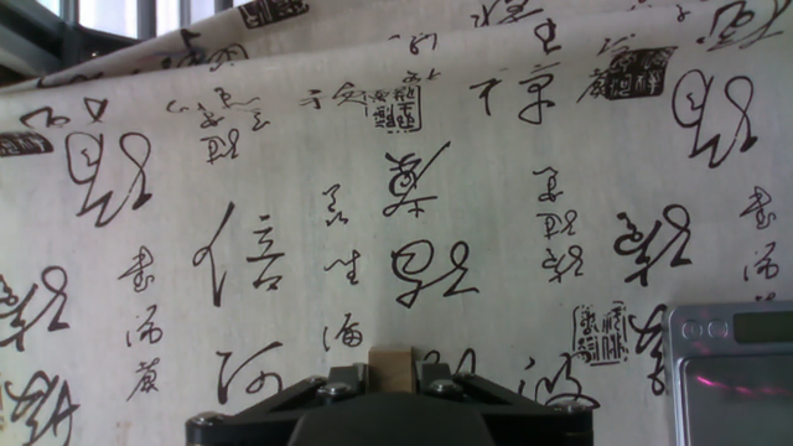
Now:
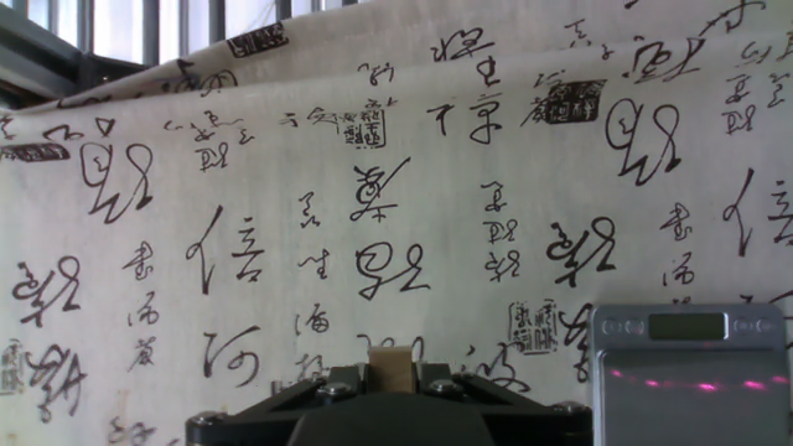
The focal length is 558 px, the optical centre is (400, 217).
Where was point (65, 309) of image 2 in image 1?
[51, 328]
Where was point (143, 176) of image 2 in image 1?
[139, 170]
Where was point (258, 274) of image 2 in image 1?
[278, 281]
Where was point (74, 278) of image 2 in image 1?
[62, 291]
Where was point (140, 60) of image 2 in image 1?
[134, 33]
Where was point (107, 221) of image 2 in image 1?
[98, 223]
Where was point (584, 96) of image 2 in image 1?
[649, 66]
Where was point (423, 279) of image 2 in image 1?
[469, 281]
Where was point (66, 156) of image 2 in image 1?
[48, 149]
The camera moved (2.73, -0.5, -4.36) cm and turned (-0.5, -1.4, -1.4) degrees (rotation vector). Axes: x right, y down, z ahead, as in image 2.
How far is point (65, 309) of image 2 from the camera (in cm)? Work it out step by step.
Same point in image 1: (51, 328)
Lens distortion: small
Corrected for the turn = (51, 328) rotated by (0.5, 1.4, 1.4) degrees = (68, 313)
Shift in y = 313 - 309 = 4 px, too small to triangulate
Depth ≈ 31.8 cm
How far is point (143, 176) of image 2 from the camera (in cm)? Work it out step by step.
Same point in image 1: (139, 170)
Lens distortion: small
Corrected for the turn = (139, 170) rotated by (0.5, 1.4, 1.4) degrees = (156, 160)
Shift in y = 160 - 176 = -16 px
Pixels from centre = 160 - 217 = -57 px
Depth = (focal length * move down - pixels from centre * move ahead) / shift = (558 * (-0.5) - (-57) * (-4.36)) / (-16) = (-279 - 248.52) / (-16) = -527.52 / (-16) = 33.0 cm
